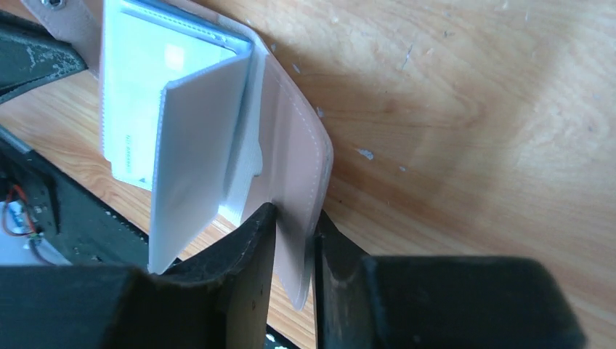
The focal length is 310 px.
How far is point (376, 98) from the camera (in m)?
0.12
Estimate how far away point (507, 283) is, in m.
0.03
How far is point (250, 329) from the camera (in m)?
0.10
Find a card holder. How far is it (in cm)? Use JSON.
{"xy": [281, 145], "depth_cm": 13.4}
